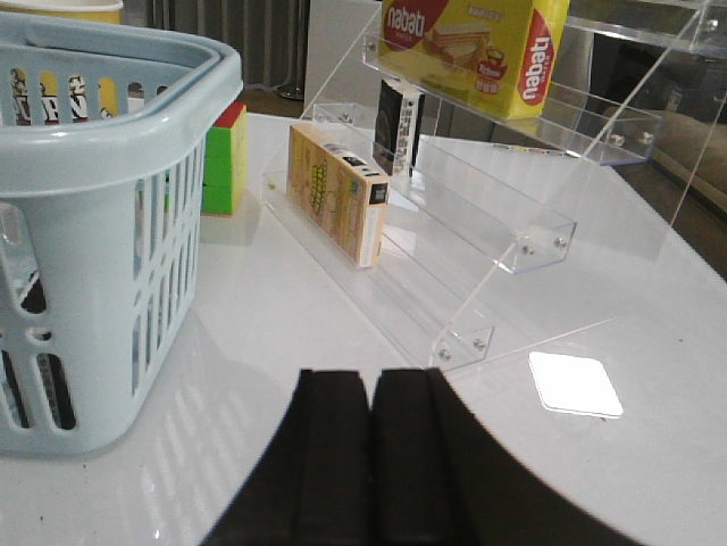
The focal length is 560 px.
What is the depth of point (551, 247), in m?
0.383
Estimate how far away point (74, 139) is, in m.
0.186
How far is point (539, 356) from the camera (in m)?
0.421
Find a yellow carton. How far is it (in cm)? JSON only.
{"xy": [483, 51], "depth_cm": 44.2}
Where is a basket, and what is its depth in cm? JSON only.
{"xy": [102, 193], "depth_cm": 20.9}
